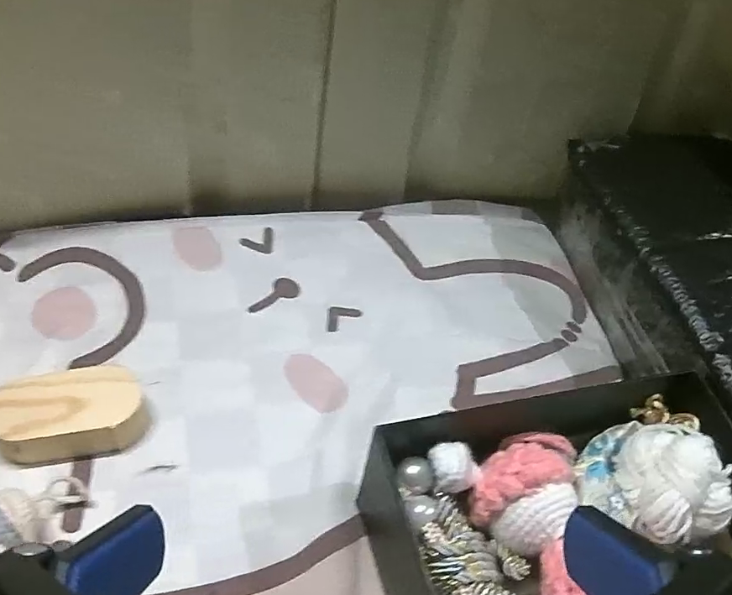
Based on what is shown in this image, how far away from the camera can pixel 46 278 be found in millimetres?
386

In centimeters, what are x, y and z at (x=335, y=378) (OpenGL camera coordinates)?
(-1.8, -4.7, -36.3)

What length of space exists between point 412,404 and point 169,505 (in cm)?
14.7

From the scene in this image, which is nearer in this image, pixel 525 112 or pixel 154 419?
pixel 154 419

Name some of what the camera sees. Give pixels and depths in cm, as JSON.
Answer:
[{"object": "black tray", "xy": [391, 451], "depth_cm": 27.8}]

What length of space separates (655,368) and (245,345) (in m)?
0.26

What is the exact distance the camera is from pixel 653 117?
0.47 metres

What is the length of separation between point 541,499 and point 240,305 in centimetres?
22.1

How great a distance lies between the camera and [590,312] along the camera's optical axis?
1.434ft

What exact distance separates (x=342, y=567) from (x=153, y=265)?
9.22 inches

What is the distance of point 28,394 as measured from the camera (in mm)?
302

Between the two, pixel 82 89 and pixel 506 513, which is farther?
pixel 82 89

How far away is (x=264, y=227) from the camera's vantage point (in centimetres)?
43.4

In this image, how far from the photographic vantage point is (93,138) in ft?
1.25

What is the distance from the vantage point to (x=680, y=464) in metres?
0.26

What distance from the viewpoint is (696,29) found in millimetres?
407

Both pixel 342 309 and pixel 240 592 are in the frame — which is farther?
pixel 342 309

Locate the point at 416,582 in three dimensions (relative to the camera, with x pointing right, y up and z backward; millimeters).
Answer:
(20, -113, -231)
